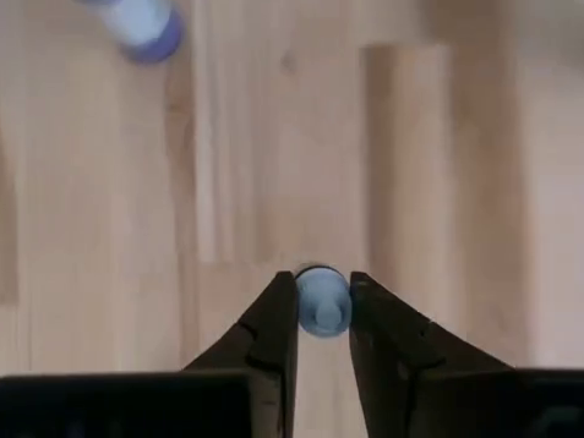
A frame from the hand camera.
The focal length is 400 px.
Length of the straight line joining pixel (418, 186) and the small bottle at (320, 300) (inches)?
~5.1 inches
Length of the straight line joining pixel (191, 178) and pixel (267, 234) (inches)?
~1.9 inches
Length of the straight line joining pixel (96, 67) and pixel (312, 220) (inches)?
~5.5 inches
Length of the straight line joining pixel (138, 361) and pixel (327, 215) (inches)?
~4.9 inches
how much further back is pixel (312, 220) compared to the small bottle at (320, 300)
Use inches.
Pixel (312, 220) is farther by 4.2 inches.
